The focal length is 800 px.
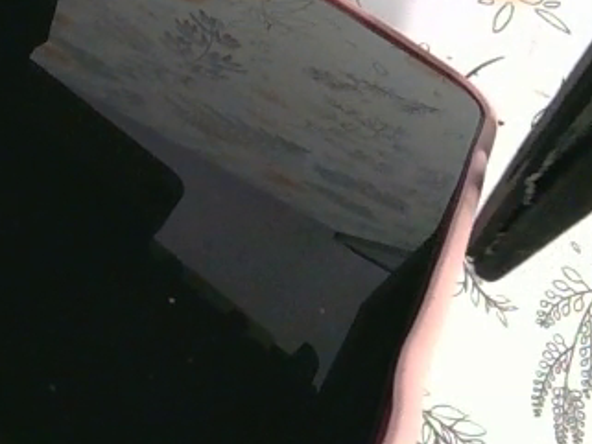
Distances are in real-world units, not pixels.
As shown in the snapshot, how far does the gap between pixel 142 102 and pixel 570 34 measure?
14.3 cm

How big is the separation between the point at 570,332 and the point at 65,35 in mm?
125

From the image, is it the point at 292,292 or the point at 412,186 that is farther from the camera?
the point at 412,186

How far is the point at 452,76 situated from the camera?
17.3 centimetres

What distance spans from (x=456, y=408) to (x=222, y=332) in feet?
0.316

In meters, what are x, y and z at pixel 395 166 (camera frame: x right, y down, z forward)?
(0.014, -0.008, 0.121)

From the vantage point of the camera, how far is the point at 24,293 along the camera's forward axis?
6.5 cm

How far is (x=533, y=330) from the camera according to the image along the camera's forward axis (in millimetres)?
173

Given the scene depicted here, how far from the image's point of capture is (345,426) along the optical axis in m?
0.076

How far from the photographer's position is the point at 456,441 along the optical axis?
0.521 ft

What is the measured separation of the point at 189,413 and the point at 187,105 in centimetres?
4.7

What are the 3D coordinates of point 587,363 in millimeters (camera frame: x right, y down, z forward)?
(58, 28, 176)

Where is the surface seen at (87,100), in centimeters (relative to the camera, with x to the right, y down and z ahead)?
(-2.4, -1.4, 8.9)

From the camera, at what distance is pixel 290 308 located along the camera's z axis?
8.3 centimetres

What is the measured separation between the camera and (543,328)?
0.174 meters

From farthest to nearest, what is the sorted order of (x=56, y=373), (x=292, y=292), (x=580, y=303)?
1. (x=580, y=303)
2. (x=292, y=292)
3. (x=56, y=373)

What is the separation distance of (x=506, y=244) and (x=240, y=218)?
0.169 feet

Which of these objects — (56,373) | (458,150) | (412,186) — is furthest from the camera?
(458,150)

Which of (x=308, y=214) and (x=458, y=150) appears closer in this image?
(x=308, y=214)

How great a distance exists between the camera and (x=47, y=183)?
75mm

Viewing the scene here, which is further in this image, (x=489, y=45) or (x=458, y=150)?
(x=489, y=45)

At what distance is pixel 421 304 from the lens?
9.5 cm

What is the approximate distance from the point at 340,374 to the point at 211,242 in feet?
0.061
